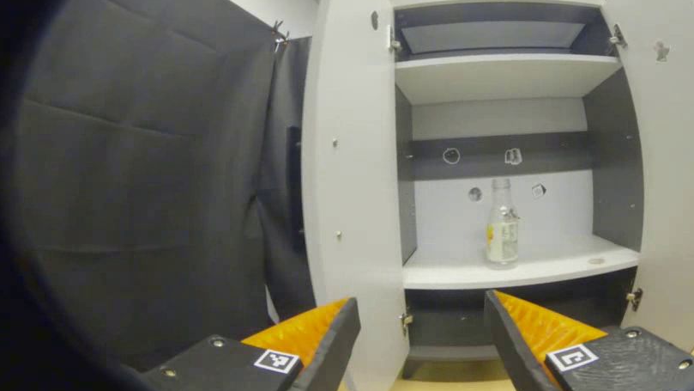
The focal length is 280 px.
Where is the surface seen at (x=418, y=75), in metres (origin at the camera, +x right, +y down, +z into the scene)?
(0.139, -0.284, 0.507)

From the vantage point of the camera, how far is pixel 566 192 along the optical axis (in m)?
0.58

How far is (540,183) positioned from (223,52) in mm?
1324

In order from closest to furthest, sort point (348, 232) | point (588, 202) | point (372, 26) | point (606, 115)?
point (348, 232), point (372, 26), point (606, 115), point (588, 202)

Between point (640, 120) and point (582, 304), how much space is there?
0.55 m

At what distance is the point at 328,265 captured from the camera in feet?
0.83

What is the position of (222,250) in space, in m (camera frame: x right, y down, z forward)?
(-0.508, 0.257, 1.006)

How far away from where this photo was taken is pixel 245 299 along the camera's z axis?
1.05 m

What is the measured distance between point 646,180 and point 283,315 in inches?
54.27

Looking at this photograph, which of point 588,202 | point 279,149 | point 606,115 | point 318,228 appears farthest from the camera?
point 279,149

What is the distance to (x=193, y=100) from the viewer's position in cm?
89.0

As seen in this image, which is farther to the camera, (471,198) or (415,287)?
(471,198)

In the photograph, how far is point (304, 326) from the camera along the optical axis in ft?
0.43

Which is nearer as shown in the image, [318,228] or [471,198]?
[318,228]

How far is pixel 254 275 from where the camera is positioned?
3.650ft

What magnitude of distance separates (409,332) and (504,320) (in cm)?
58.0

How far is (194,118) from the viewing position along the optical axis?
2.971ft

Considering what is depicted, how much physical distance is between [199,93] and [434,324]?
3.848 ft

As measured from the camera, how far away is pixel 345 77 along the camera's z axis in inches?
11.14

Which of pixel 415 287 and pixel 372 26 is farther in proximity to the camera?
pixel 415 287

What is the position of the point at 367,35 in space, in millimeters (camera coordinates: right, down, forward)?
(16, -256, 331)

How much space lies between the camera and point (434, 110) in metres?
0.71

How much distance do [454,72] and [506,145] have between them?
12.07 inches
